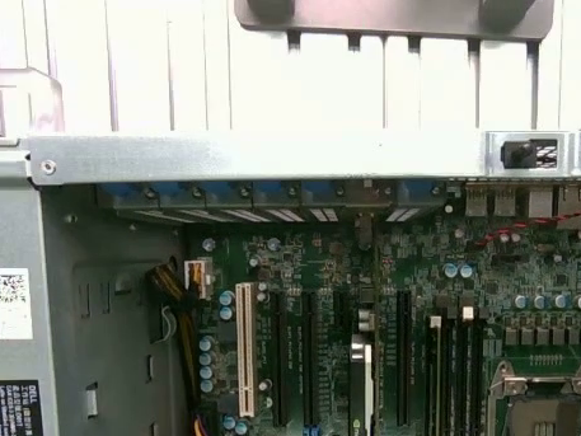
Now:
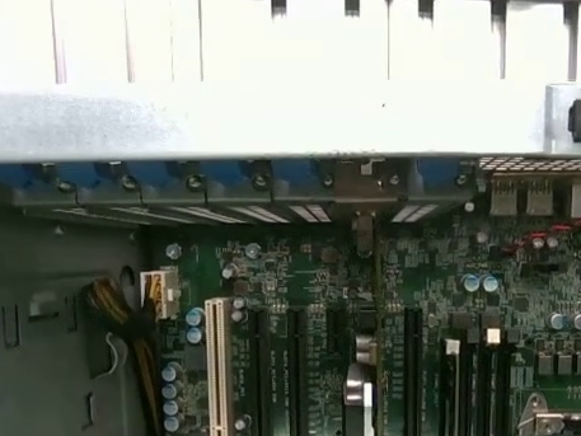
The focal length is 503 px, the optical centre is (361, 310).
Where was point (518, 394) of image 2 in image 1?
[489, 362]
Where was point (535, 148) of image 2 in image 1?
[479, 172]
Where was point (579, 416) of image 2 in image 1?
[539, 379]
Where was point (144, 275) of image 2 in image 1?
[187, 263]
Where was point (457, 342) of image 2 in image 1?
[438, 318]
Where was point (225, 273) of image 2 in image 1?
[252, 262]
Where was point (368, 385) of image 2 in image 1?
[368, 347]
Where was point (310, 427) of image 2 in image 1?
[320, 389]
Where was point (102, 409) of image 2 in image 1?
[157, 369]
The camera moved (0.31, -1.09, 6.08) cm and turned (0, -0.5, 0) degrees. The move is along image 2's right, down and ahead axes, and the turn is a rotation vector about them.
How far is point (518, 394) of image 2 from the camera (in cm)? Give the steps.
Match in image 1: (489, 362)
Lens distortion: small
With the camera's turn undone = (489, 362) rotated by (0, 0.5, 0) degrees = (494, 362)
Parallax in y = 362 - 394 = -32 px
Pixels from centre = 362 - 310 = 52 px
Depth = (focal length * move down - pixels from centre * move ahead) / parallax = (503 * (-1.09) - 52 * 6.08) / (-32) = (-548.27 - 316.16) / (-32) = -864.43 / (-32) = 27.0 cm
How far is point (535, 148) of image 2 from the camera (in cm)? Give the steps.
Match in image 1: (479, 172)
Lens distortion: small
With the camera's turn undone = (479, 172) rotated by (0, 0.5, 0) degrees = (484, 172)
Parallax in x = 484 - 535 = -51 px
Pixels from centre = 484 - 361 = 123 px
Depth = (focal length * move right - pixels from centre * move ahead) / parallax = (503 * 0.31 - 123 * 6.08) / (-51) = (155.93 - 747.84) / (-51) = -591.91 / (-51) = 11.6 cm
